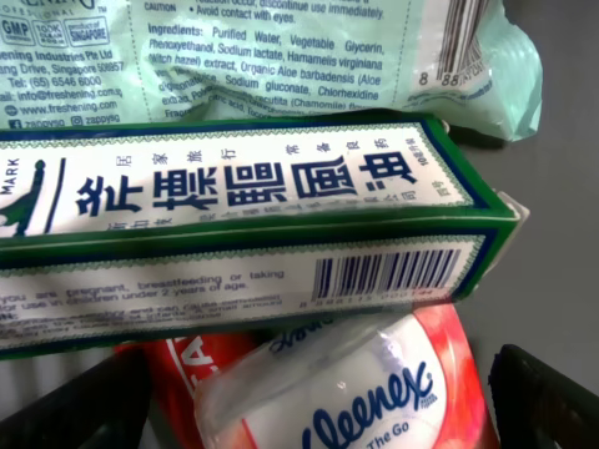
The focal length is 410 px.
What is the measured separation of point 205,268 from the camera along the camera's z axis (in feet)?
0.224

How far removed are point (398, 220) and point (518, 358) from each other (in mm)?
44

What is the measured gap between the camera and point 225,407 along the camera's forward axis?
0.079 m

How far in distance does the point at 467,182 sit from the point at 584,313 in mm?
75

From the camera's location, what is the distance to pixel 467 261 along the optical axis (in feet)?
0.239

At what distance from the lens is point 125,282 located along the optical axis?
6.9cm

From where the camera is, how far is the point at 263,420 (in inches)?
2.97

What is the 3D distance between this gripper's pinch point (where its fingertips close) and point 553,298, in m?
0.072

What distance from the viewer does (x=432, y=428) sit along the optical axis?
76mm

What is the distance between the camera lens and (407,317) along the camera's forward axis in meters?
0.081

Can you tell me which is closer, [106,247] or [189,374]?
[106,247]

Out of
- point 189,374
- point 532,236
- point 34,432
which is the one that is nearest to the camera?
point 34,432

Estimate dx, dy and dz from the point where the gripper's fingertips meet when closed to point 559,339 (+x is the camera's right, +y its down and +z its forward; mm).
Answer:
(71, 0, 18)

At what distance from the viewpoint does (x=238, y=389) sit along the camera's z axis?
79mm

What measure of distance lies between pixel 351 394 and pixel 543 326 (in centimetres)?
7.2

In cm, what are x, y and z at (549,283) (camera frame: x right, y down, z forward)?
(7.3, 1.7, 11.3)

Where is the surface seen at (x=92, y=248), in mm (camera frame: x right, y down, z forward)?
(-32, 4, 65)

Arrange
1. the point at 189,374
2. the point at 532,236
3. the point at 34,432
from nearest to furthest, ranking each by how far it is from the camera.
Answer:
the point at 34,432
the point at 189,374
the point at 532,236

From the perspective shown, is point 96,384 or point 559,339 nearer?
point 96,384

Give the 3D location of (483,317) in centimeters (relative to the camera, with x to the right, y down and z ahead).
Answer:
(5.3, 2.7, 11.2)

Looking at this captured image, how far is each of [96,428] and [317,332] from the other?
0.147 ft

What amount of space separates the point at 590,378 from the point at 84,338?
0.134 meters

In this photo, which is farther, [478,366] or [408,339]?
[478,366]

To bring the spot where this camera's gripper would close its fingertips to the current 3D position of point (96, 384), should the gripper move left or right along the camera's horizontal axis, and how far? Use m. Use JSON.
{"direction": "left", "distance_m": 0.042}

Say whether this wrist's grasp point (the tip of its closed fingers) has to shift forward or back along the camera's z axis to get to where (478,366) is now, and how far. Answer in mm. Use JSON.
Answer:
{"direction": "forward", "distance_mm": 18}

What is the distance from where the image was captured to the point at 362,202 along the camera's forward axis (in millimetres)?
69

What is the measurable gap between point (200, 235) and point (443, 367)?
5.4 cm
